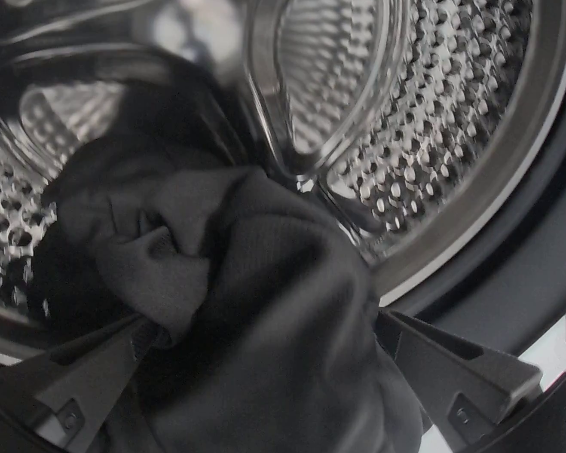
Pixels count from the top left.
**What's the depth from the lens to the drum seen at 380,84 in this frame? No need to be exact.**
27 cm

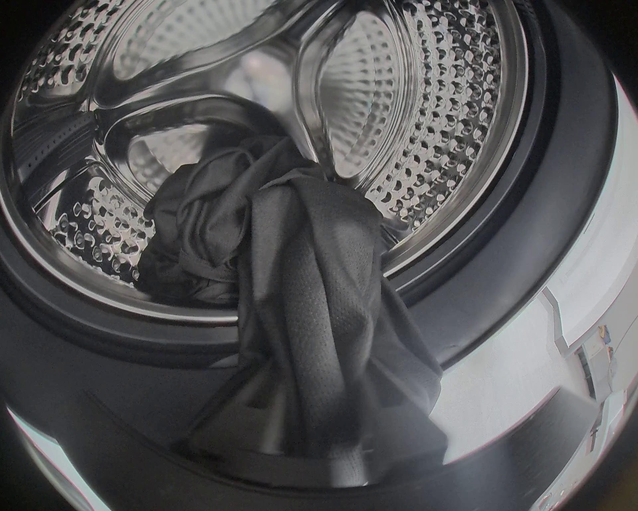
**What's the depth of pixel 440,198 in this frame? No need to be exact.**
21 cm

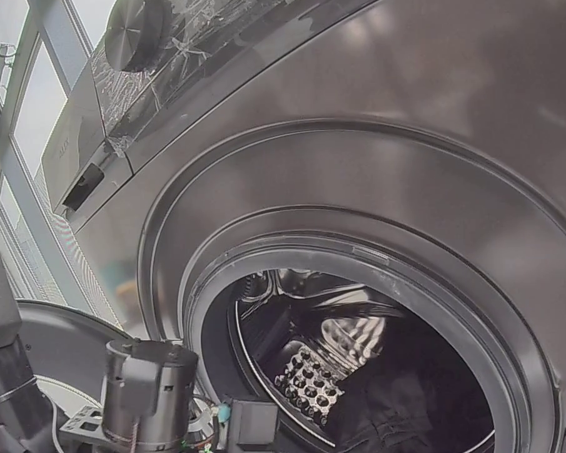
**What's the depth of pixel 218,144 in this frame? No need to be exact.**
21 cm

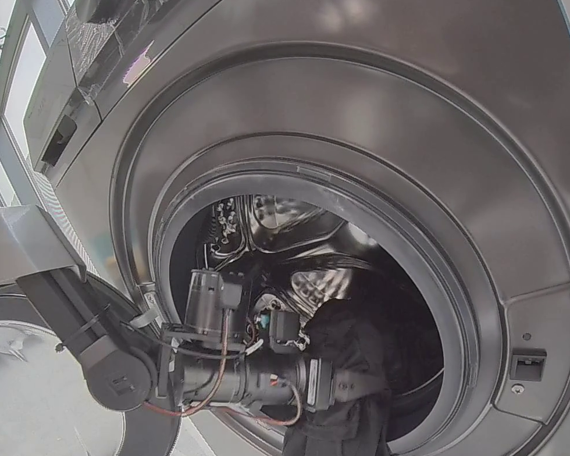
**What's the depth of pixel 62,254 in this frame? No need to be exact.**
19 cm

